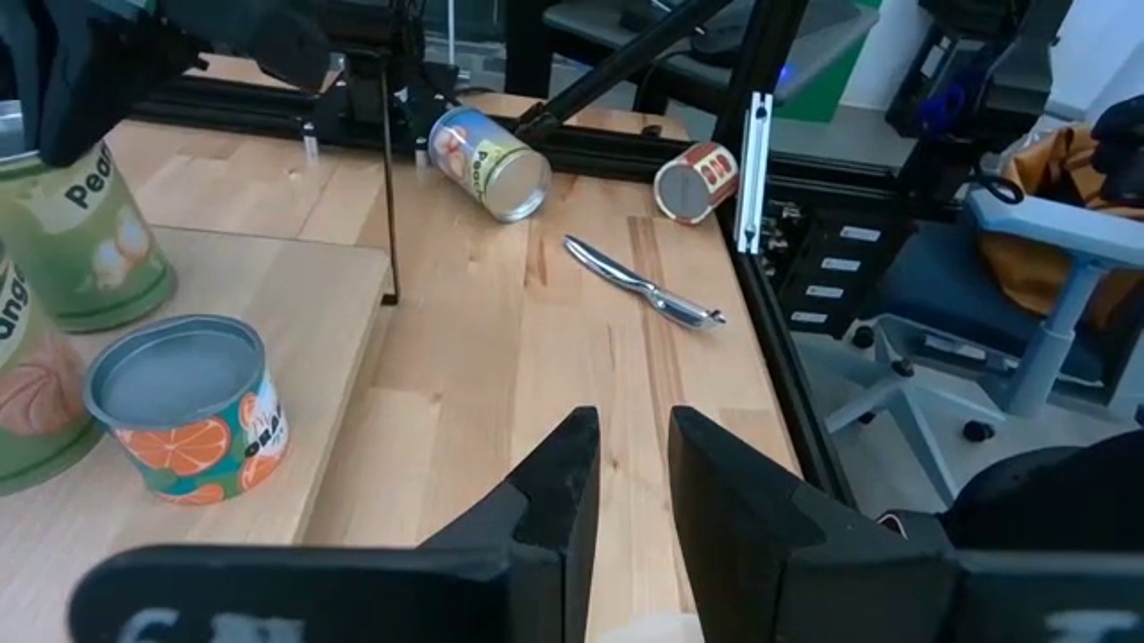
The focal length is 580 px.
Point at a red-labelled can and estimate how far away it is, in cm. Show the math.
Position in the image: (698, 179)
Edges: (661, 211), (730, 153)
Apparent span = sqrt((730 - 661)**2 + (211 - 153)**2) = 90 px
Actual span ~ 8.4 cm
Depth = focal length * actual span / apparent span = 580 * 8.4 / 90 = 54.1 cm
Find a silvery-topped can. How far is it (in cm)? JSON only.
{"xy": [77, 238], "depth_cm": 27.8}
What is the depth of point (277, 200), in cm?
50.4
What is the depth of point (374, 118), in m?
0.570
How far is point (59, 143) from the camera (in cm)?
25.5
